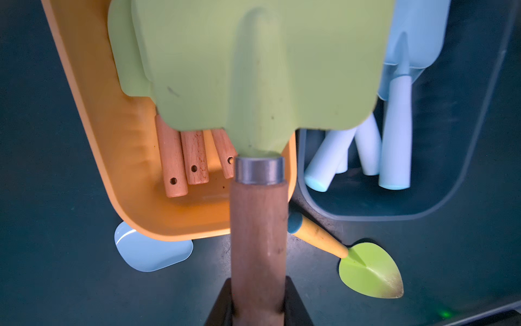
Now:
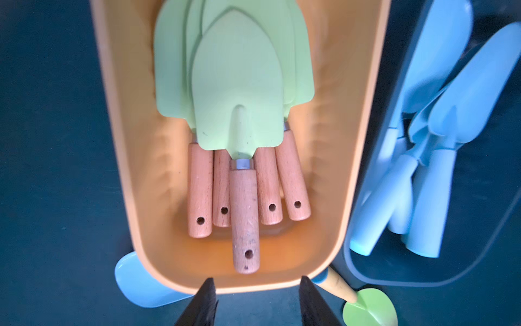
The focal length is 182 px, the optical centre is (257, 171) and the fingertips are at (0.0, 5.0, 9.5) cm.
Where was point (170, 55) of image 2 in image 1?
[123, 42]
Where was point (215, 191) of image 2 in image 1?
[184, 154]
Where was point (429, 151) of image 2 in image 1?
[388, 84]
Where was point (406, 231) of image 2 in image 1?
[377, 169]
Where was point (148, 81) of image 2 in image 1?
[110, 67]
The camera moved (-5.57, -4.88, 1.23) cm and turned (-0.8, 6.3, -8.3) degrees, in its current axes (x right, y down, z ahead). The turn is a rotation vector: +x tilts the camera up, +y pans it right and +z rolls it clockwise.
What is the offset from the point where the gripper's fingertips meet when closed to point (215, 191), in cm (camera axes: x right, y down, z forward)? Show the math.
In image 1: (184, 154)
Lens distortion: small
With the camera's turn undone = (184, 154) rotated by (0.8, -6.3, 8.3) degrees = (163, 138)
Shift in y = 138 - 191 = -53 px
Pixels from centre = 138 - 171 = -33 px
Depth = (focal length × move down - pixels from centre × move ahead) / shift = (182 × (-4.88) - (-33) × 1.23) / (-53) = (-888.16 - (-40.59)) / (-53) = -847.57 / (-53) = 16.0 cm
Right of the camera ≈ -3.7 cm
Down from the camera ≈ 1.6 cm
From the fingertips = (right, down, depth) - fingertips = (-3.7, 1.6, 16.0) - (0.0, 5.0, 9.5) = (-3.7, -3.4, 6.5) cm
Is that point where the fingertips would close? no
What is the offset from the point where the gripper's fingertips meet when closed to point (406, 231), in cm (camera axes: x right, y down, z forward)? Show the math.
In image 1: (377, 169)
Lens distortion: small
With the camera's turn undone = (377, 169) rotated by (0.8, -6.3, 8.3) degrees = (349, 182)
Shift in x = 349 - 406 = -57 px
Pixels from centre = 349 - 257 = 92 px
Depth = (focal length × move right - pixels from centre × move ahead) / shift = (182 × (-5.57) - 92 × 1.23) / (-57) = (-1013.74 - 113.16) / (-57) = -1126.9 / (-57) = 19.8 cm
Right of the camera ≈ 16.3 cm
Down from the camera ≈ 6.0 cm
From the fingertips = (right, down, depth) - fingertips = (16.3, 6.0, 19.8) - (0.0, 5.0, 9.5) = (16.3, 1.0, 10.3) cm
Is that point where the fingertips would close? no
